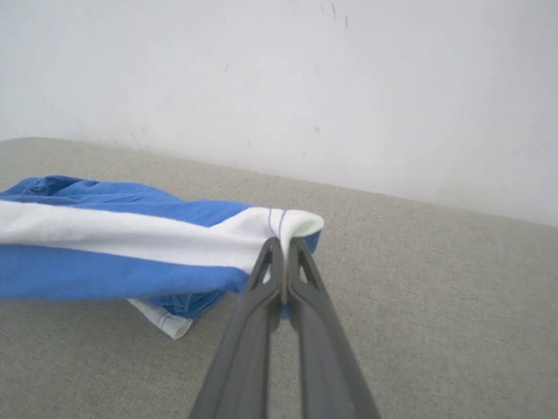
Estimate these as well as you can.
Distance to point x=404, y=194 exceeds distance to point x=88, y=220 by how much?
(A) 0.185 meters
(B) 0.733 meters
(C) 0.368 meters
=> C
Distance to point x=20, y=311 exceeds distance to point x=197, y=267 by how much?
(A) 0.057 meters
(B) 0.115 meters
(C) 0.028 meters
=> B
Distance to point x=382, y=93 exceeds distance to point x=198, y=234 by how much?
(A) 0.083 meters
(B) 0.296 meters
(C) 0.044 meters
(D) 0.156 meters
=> B
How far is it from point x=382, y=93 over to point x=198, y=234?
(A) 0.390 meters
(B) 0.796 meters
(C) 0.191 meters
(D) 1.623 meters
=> A
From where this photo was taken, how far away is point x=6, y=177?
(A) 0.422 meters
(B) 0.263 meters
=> A
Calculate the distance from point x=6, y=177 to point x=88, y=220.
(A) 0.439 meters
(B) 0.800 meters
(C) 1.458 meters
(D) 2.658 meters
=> A
